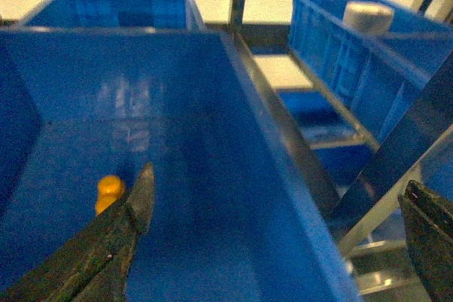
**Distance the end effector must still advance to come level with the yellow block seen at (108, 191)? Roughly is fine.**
0.21 metres

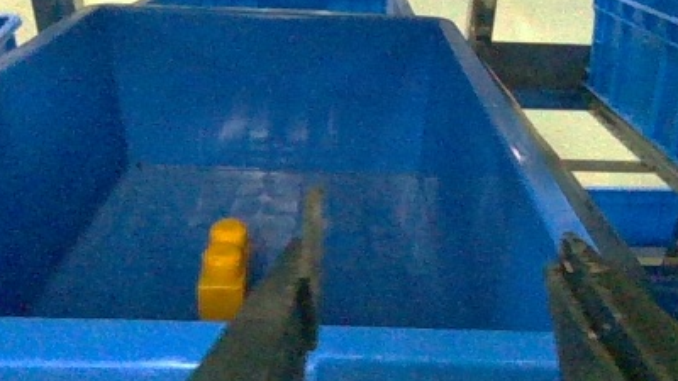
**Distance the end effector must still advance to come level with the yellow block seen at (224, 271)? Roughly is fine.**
0.27 metres

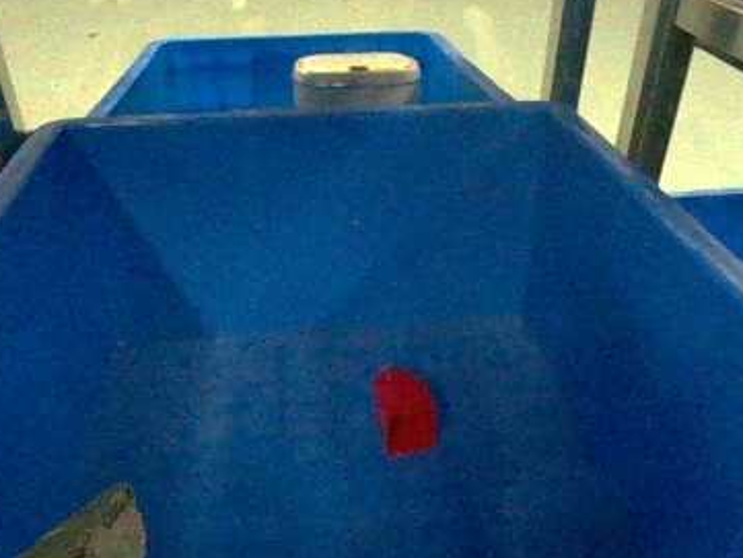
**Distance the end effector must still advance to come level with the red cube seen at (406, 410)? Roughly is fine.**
0.34 metres

